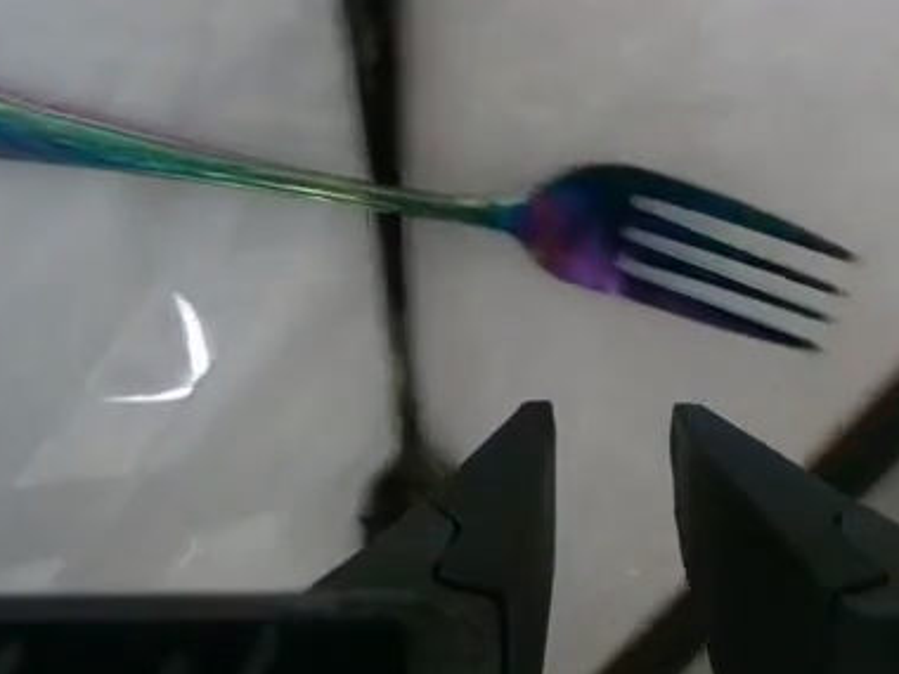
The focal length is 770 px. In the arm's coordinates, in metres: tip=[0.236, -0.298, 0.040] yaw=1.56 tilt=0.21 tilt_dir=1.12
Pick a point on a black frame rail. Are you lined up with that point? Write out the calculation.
Black frame rail: at (377, 100)
Going straight down, the gripper lands at: (557, 308)
Offset right in the picture ≈ -0.029 m
Offset up in the picture ≈ 0.040 m
Picture right, in the arm's axes = (cos(yaw), sin(yaw)) = (cos(1.56), sin(1.56)) = (0.011, 1.000)
Picture up, in the arm's axes = (-sin(yaw), cos(yaw)) = (-1.000, 0.011)
Move = offset right × picture right + offset up × picture up = -0.029 × (0.011, 1.000) + 0.040 × (-1.000, 0.011) = (-0.040, -0.029) m
Goal = tip + move = (0.236, -0.298) + (-0.040, -0.029) = (0.196, -0.327) m
Distance to move = √((-0.040)² + (-0.029)²) = 0.049 m
Lined up (within 0.02 m)? 0.049 ≥ 0.02, so no
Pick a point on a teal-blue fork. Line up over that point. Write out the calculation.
Teal-blue fork: at (682, 258)
Going straight down, the gripper lands at: (557, 308)
Offset right in the picture ≈ 0.024 m
Offset up in the picture ≈ 0.008 m
Picture right, in the arm's axes = (cos(yaw), sin(yaw)) = (cos(1.56), sin(1.56)) = (0.011, 1.000)
Picture up, in the arm's axes = (-sin(yaw), cos(yaw)) = (-1.000, 0.011)
Move = offset right × picture right + offset up × picture up = 0.024 × (0.011, 1.000) + 0.008 × (-1.000, 0.011) = (-0.008, 0.024) m
Goal = tip + move = (0.236, -0.298) + (-0.008, 0.024) = (0.228, -0.274) m
Distance to move = √((-0.008)² + 0.024²) = 0.025 m
Lined up already (within 0.02 m)? 0.025 ≥ 0.02, so no
